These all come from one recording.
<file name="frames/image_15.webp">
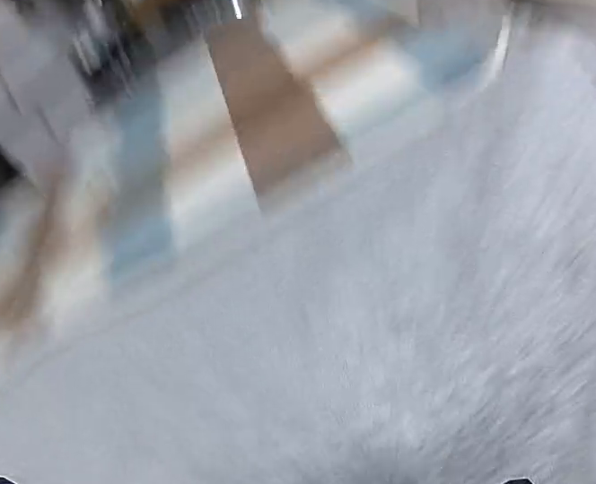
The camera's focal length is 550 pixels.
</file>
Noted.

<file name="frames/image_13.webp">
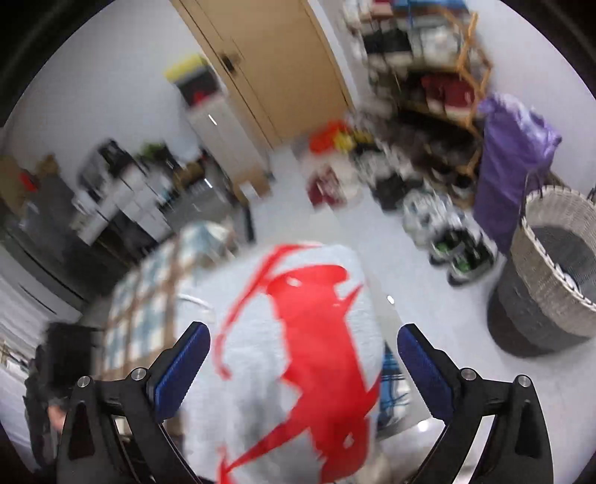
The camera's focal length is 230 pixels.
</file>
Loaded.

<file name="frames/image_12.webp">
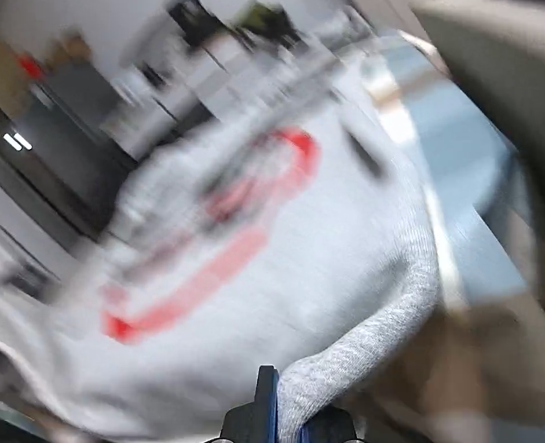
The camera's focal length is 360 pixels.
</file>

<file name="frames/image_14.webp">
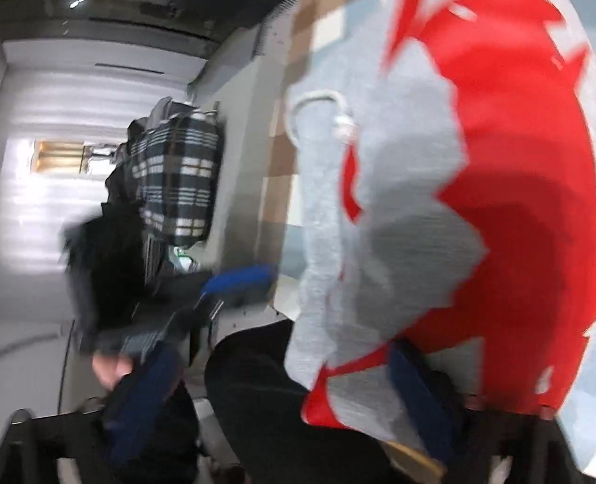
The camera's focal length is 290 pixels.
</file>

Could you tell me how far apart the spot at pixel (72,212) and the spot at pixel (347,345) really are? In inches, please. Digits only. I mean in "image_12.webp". 116.7
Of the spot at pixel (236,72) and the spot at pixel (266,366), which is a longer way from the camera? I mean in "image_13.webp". spot at pixel (236,72)
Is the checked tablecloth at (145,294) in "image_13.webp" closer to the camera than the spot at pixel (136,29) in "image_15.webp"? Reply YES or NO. YES
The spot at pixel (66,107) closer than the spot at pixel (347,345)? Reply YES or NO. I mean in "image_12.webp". NO
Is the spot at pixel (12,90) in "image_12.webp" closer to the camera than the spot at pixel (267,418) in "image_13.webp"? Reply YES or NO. NO
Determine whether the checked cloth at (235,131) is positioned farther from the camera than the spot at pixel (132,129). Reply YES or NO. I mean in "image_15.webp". NO
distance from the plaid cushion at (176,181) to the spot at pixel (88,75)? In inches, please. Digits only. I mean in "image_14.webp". 124.3
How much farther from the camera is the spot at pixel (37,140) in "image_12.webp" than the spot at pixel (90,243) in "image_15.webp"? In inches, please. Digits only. 61.7
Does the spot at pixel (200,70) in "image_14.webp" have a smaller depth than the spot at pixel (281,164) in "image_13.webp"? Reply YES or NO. NO
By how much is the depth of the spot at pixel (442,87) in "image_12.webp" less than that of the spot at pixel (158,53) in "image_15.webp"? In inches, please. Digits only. 38.3
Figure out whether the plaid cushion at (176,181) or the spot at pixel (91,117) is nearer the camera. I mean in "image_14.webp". plaid cushion at (176,181)
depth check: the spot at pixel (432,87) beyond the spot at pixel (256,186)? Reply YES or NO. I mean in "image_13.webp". NO
